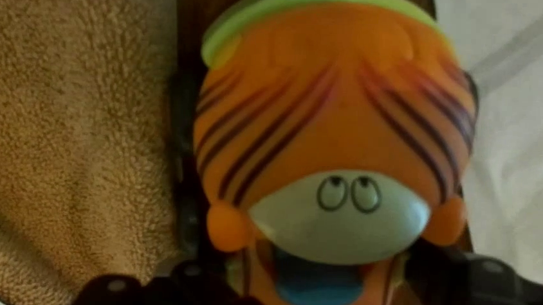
> Camera distance of the spot at pixel (484,278)? No need to be exact. Don't use digits.
twelve centimetres
> What's the distance to the spot at pixel (208,130) from the camera position? No need to be exact. Don't use digits.
thirteen centimetres
> From the camera's point of view, which is nearer: the spot at pixel (345,271) or the spot at pixel (69,292)?
the spot at pixel (345,271)
> how far between the spot at pixel (345,271) and the spot at pixel (208,130)
No need to be exact. Don't use digits.
six centimetres
> Could you estimate how far the spot at pixel (201,17) is from the camera? No need to be exact. Don't use digits.
fifteen centimetres
